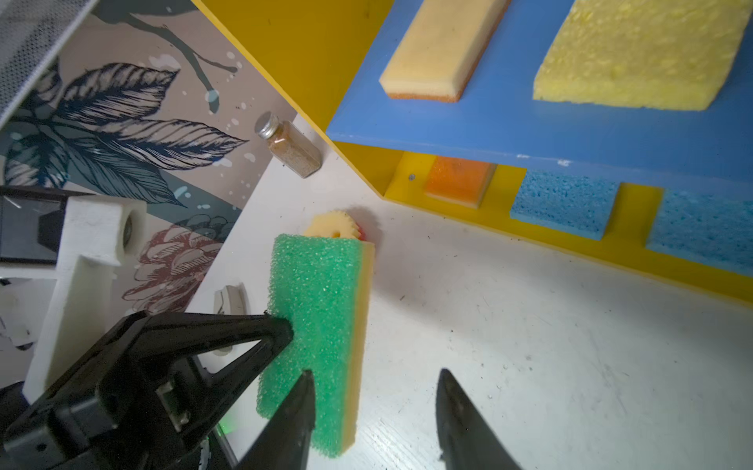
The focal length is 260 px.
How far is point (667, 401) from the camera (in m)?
0.191
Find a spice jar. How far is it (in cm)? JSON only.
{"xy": [288, 144], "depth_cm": 43.8}
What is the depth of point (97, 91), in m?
0.425
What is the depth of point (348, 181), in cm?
44.4
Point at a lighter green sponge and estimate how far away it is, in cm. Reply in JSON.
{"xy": [320, 276], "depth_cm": 16.5}
